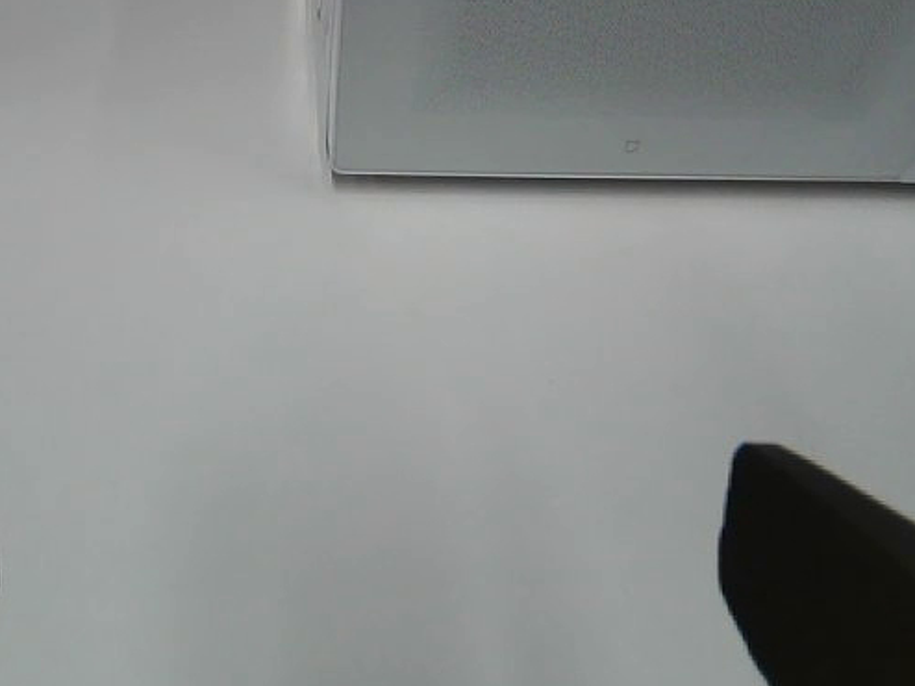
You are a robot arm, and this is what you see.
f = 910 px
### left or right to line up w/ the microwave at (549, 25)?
right

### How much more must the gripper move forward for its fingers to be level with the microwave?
365 millimeters

